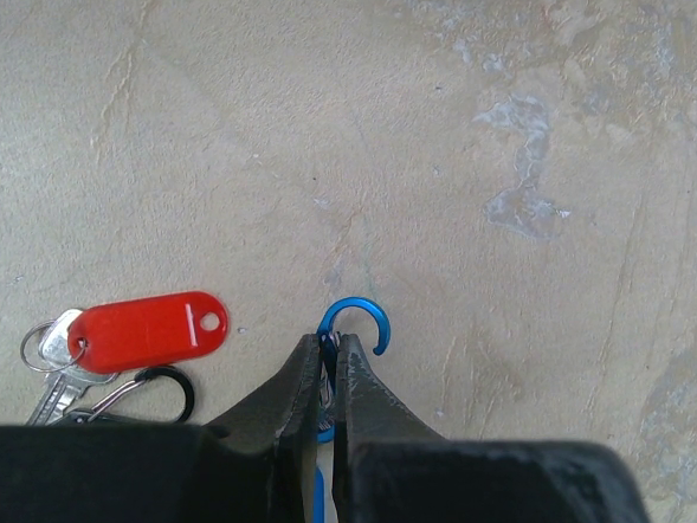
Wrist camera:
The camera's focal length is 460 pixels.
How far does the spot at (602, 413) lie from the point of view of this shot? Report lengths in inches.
7.3
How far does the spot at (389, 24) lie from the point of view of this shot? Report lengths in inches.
6.9
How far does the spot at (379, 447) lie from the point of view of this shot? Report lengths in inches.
1.3
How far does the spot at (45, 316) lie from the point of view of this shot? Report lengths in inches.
5.8
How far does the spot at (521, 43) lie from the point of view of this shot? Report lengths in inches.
7.3
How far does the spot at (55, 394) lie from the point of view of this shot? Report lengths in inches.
5.8
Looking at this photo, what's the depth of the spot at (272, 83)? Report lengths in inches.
6.5
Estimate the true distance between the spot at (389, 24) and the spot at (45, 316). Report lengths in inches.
6.2
